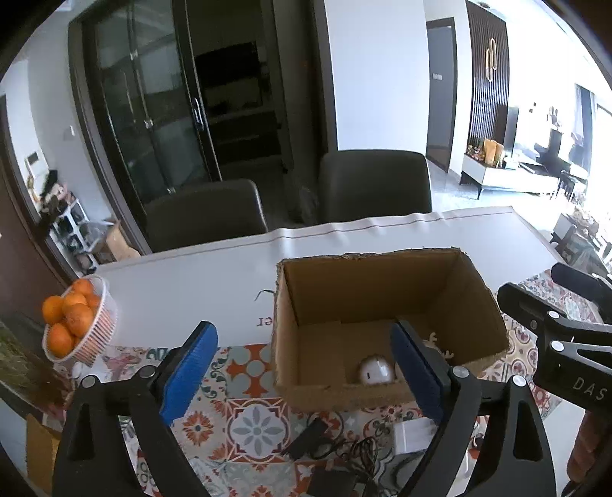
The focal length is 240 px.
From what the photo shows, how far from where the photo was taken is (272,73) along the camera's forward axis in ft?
3.592

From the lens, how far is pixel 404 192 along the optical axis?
700 mm

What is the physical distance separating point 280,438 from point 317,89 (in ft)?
4.780

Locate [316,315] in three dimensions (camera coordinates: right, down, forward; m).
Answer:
(0.019, 0.084, 0.350)

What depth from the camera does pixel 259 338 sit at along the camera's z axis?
0.371 metres

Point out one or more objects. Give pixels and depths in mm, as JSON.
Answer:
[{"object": "white ball", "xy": [375, 370], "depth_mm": 275}, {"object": "white block", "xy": [415, 436], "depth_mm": 218}, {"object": "open cardboard box", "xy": [386, 291], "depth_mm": 312}, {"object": "white table", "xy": [214, 279], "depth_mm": 483}]

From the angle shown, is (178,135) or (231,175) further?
(231,175)

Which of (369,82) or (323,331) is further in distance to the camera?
(369,82)

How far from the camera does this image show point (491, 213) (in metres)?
0.562

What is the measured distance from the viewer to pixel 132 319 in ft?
1.352

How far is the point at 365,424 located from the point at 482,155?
109.23 inches

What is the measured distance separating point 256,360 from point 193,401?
0.128 metres

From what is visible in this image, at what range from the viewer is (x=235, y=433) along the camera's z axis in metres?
0.254

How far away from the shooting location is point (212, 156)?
4.144ft

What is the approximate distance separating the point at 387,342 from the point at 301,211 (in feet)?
4.821

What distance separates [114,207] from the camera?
4.122 feet

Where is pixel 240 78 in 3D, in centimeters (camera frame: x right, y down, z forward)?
(-82.1, -235.7, 229.4)

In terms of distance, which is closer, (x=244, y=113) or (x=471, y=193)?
(x=471, y=193)
